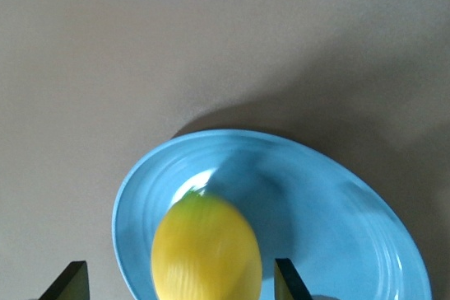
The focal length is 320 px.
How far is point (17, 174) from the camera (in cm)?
30.1
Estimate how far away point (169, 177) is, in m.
0.21
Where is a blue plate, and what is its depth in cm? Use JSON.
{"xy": [312, 213], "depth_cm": 18.6}
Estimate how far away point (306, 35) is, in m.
0.16
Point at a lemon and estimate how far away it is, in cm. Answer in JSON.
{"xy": [206, 264], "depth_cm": 16.0}
